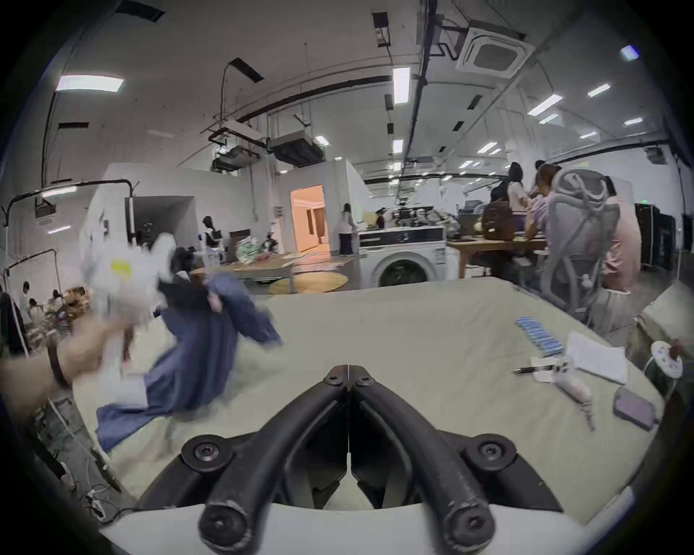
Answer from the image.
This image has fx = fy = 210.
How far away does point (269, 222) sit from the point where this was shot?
Close to 572 centimetres.
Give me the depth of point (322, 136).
665 centimetres.
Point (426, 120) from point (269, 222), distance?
My estimate is 673 centimetres.
